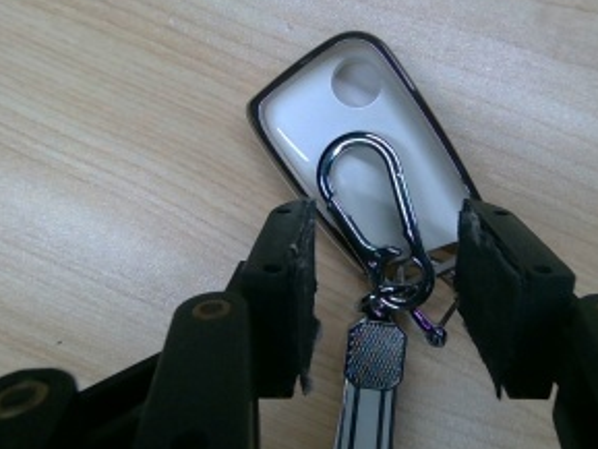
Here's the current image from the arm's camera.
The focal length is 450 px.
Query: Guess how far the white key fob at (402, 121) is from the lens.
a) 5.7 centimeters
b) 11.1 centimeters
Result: b
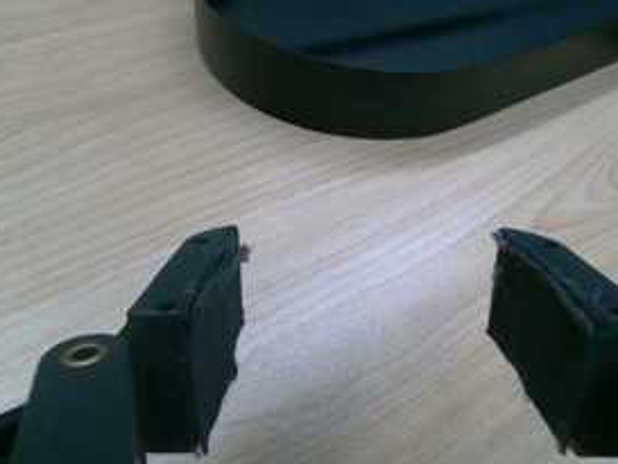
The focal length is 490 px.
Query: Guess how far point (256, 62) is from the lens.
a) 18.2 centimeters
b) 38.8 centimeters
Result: a
